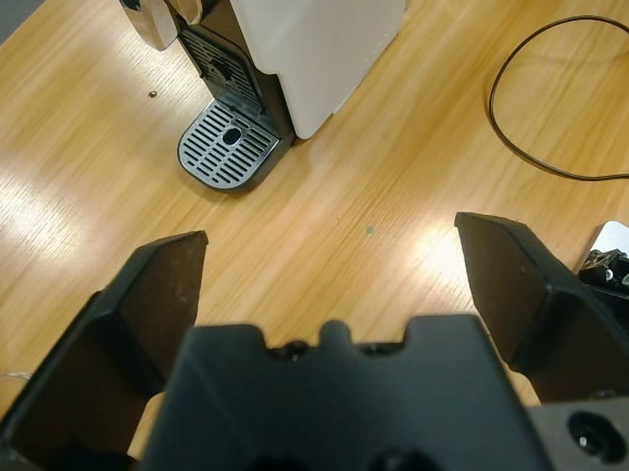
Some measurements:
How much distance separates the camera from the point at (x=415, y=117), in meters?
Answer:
about 0.329 meters
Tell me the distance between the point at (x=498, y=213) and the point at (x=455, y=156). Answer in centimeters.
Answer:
about 6.8 centimeters
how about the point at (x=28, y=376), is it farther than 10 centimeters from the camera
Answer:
yes
